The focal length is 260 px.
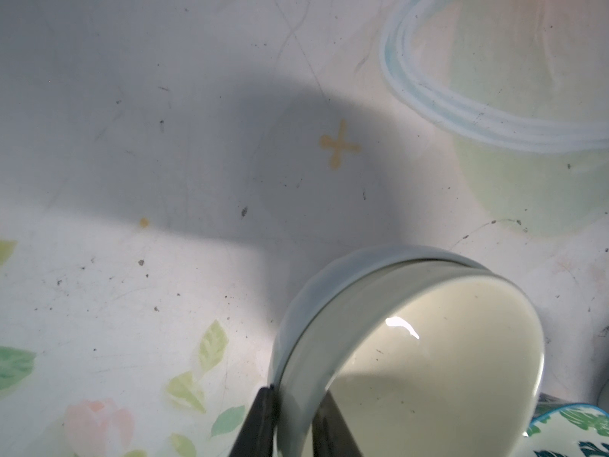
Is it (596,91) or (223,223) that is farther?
(596,91)

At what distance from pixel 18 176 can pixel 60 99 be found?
1.55 inches

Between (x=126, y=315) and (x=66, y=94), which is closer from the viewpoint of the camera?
(x=66, y=94)

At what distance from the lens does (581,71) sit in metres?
0.174

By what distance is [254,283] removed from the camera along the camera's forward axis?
0.150m

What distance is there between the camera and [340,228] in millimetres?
155

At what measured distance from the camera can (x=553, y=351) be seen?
219mm

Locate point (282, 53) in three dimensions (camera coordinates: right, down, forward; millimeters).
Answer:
(-11, -81, 132)

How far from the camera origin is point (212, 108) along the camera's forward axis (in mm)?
129

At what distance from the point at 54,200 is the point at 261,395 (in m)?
0.131

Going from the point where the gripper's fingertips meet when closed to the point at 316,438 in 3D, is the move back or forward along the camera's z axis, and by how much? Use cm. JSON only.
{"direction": "back", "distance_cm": 2.5}

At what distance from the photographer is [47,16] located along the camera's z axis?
0.357 ft

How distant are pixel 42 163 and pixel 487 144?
9.59 inches

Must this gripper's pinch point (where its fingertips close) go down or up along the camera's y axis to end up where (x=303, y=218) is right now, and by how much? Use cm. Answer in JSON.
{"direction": "up", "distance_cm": 6.1}

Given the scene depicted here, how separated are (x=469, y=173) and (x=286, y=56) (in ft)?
0.423

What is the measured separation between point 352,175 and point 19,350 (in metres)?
0.203

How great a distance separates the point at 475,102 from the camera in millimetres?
161

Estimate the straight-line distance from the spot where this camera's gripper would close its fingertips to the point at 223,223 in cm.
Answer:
8.6

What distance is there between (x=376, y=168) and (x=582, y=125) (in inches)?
5.86

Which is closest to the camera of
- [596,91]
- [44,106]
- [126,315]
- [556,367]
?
[44,106]

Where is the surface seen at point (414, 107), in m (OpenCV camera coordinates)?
(0.063, -0.064, 0.153)

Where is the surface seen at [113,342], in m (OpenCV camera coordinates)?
(-0.108, 0.060, 0.138)

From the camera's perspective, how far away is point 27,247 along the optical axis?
0.396ft

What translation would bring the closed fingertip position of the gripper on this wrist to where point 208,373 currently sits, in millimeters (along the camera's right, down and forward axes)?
(-56, 29, 62)

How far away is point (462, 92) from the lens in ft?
0.518

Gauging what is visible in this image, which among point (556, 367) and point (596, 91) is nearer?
point (596, 91)

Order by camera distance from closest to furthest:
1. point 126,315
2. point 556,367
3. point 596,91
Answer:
point 126,315 < point 596,91 < point 556,367
